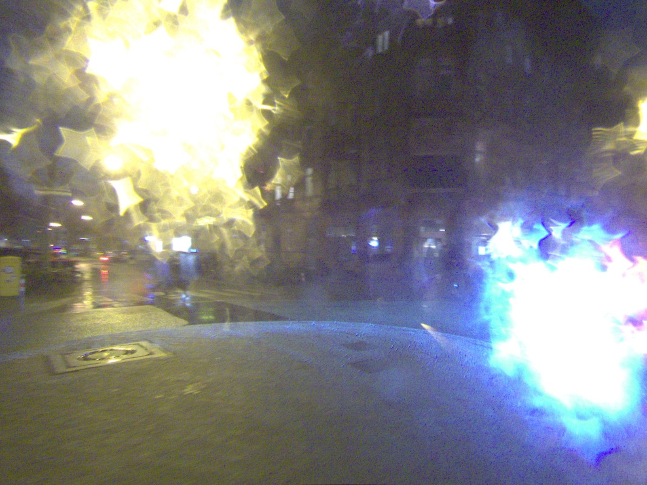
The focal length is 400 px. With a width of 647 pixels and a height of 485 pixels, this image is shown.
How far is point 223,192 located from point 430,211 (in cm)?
2668

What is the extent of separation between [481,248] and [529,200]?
5.58 meters

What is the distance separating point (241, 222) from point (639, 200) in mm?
38501

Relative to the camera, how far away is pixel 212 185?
43.3 metres

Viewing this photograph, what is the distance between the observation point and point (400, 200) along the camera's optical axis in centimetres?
2068

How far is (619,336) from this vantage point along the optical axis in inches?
274

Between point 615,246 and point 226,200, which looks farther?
point 226,200

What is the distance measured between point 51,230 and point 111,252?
137 ft

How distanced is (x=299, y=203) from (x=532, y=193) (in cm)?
1583

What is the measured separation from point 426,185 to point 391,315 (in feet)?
39.3

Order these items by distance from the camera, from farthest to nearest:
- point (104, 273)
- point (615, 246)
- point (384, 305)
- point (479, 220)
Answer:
point (104, 273) → point (615, 246) → point (479, 220) → point (384, 305)

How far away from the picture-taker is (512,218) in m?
23.3

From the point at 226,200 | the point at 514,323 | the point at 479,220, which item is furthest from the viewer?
the point at 226,200

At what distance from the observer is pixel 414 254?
19.9m

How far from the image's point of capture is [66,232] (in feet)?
56.8

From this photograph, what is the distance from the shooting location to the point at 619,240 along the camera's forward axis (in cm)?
3452

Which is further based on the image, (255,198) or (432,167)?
(255,198)

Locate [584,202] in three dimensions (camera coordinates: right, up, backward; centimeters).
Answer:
(1901, 282, -2786)

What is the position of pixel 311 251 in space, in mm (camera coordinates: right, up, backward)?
(-780, -636, -28250)

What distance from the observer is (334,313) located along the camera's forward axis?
9310mm

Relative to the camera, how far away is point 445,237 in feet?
66.5

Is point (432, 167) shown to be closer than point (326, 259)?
Yes

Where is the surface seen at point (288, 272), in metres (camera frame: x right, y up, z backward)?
(-1.81, -1.51, -20.71)
